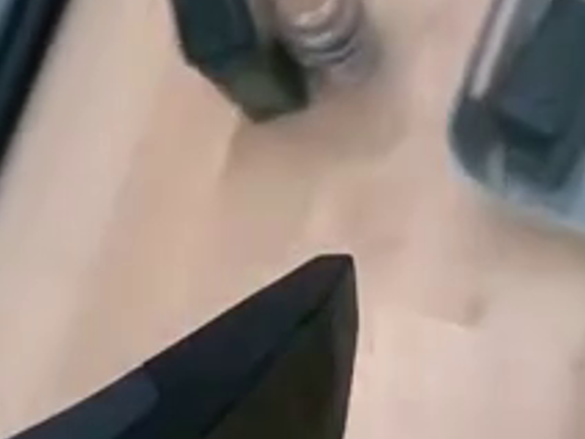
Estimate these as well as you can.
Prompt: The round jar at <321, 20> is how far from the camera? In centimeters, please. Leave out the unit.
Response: 38.5

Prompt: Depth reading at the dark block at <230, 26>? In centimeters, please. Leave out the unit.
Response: 36.9

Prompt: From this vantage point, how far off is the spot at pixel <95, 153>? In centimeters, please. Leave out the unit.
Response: 46.7

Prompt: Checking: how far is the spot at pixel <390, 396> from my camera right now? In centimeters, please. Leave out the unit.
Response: 39.9

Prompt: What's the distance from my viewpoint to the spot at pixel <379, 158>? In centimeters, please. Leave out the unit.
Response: 42.4

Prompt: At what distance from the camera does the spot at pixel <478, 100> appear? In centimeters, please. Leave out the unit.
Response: 33.3

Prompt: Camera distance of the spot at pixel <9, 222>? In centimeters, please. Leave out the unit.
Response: 47.2

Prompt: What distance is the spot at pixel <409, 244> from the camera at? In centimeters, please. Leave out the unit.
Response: 41.1

